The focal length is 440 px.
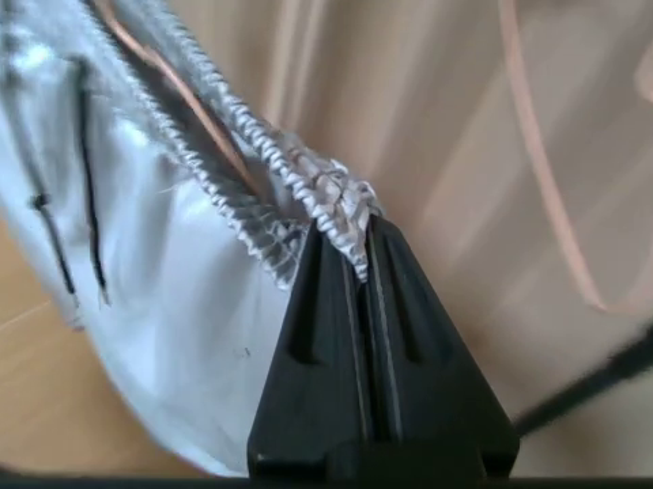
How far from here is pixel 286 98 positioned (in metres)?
0.740

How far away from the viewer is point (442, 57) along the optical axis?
538 millimetres

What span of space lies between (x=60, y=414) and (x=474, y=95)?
0.969 m

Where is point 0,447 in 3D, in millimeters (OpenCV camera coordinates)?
(-638, 398, 835)

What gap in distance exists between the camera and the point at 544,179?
55.6cm

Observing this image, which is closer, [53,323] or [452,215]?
[452,215]

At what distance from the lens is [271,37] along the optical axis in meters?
0.682

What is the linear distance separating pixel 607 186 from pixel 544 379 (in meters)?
0.367

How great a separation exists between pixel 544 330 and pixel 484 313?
3.83 inches

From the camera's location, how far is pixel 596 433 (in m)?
0.668

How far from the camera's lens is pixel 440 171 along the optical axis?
0.634 m

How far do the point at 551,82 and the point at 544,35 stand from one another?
0.168 ft

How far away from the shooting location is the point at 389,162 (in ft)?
2.213

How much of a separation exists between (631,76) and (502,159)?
16.6 centimetres

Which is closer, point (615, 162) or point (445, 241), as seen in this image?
point (615, 162)

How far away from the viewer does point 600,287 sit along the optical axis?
0.582m

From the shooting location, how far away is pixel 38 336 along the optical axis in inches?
37.93

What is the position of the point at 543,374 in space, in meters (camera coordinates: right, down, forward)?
(0.359, 0.216, 0.726)

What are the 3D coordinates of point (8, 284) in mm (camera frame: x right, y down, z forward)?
(-757, 96, 1021)

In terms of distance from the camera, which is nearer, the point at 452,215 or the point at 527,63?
the point at 527,63

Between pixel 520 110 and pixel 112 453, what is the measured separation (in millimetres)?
937

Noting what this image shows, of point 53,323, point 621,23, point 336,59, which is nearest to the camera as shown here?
point 621,23

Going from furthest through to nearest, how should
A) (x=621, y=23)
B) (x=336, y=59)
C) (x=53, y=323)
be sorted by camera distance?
(x=53, y=323), (x=336, y=59), (x=621, y=23)
